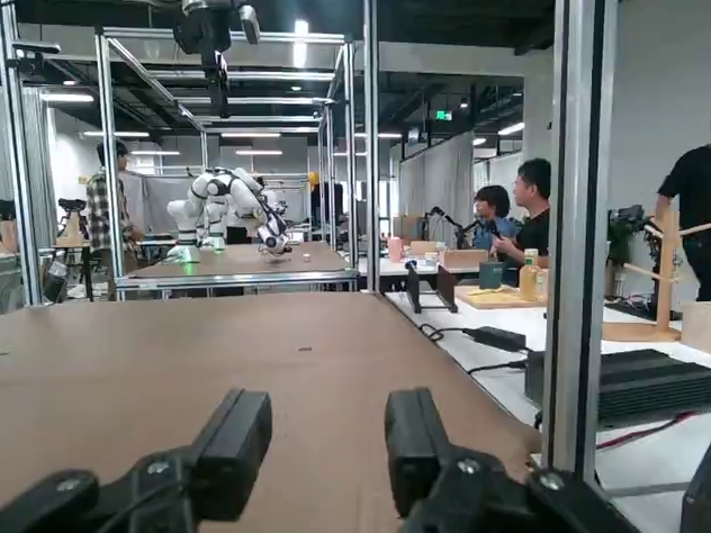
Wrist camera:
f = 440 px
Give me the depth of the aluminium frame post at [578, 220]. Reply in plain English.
The aluminium frame post at [578, 220] lies at roughly 41.9 cm from the camera.
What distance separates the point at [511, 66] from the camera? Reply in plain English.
Relative to the camera, the point at [511, 66] sits at a depth of 539.6 cm.
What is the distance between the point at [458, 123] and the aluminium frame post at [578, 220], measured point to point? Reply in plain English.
The estimated distance from the aluminium frame post at [578, 220] to the point at [458, 123] is 659.7 cm.
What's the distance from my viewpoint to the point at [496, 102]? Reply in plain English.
The estimated depth of the point at [496, 102] from the camera is 640.0 cm.
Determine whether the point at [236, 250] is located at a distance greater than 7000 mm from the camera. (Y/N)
N.
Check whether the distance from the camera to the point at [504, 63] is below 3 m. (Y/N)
N.
